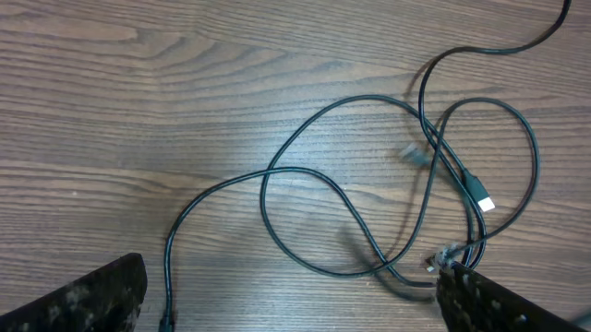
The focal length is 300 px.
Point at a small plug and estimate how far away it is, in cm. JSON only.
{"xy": [473, 183], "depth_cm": 30.5}
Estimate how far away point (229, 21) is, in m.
0.274
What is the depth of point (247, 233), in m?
0.269
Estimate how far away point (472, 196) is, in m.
0.307
